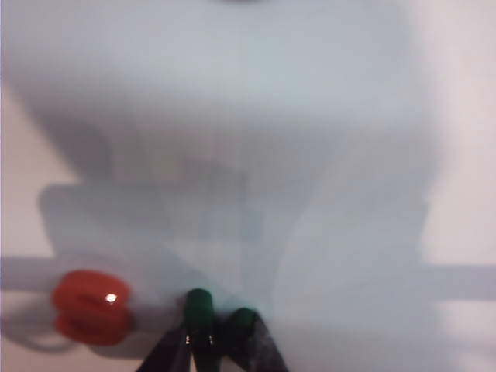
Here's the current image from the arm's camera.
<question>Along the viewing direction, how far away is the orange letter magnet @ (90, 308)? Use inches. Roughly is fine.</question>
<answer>4</answer>
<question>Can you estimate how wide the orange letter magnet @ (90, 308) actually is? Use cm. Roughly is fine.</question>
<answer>2</answer>
